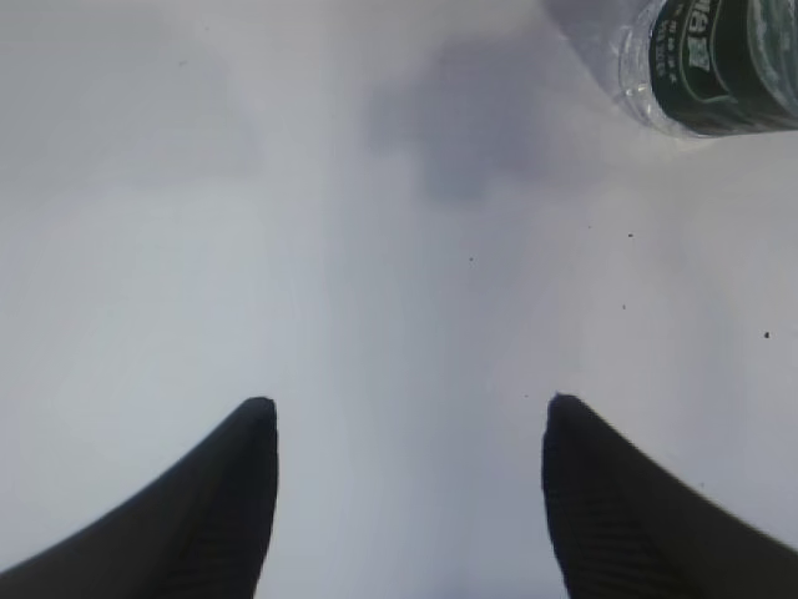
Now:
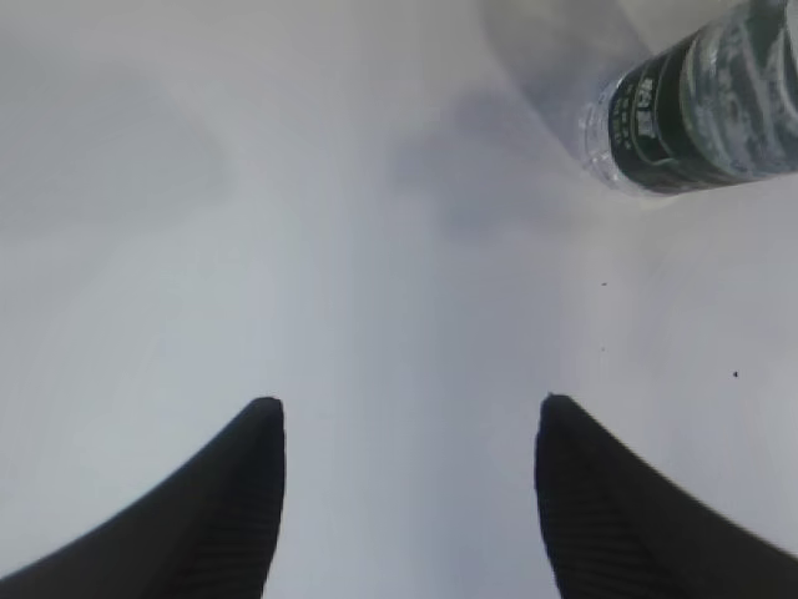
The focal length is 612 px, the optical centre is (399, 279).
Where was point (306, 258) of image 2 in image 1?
[297, 207]
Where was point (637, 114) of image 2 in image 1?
[688, 40]
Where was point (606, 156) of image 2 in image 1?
[643, 88]
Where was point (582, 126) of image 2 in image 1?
[615, 52]
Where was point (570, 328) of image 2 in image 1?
[590, 284]
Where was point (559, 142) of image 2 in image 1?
[588, 72]
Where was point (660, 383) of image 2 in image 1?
[684, 343]
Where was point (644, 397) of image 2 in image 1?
[666, 357]
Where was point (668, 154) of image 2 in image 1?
[725, 90]
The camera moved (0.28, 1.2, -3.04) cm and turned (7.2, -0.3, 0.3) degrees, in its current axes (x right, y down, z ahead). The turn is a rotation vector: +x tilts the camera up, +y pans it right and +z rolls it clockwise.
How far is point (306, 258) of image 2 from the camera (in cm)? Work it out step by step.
Match in image 1: (297, 207)
Lens distortion: small
Without the rotation = (297, 207) rotated by (-7.2, 0.3, -0.3) degrees = (301, 285)
Shift in y = 285 - 258 = 27 px
Pixels from centre = 285 - 279 = 6 px
Depth = (focal length × move down - pixels from centre × move ahead) / shift = (612 × 1.2 - 6 × (-3.04)) / 27 = (734.4 - (-18.24)) / 27 = 752.64 / 27 = 27.9 cm
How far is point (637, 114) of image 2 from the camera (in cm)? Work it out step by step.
Match in image 1: (688, 40)
Lens distortion: small
Without the rotation = (688, 40) rotated by (-7.2, 0.3, -0.3) degrees = (679, 123)
Shift in x = 679 - 637 = 42 px
Pixels from centre = 679 - 399 = 280 px
Depth = (focal length × move right - pixels from centre × move ahead) / shift = (612 × 0.28 - 280 × (-3.04)) / 42 = (171.36 - (-851.2)) / 42 = 1022.56 / 42 = 24.3 cm
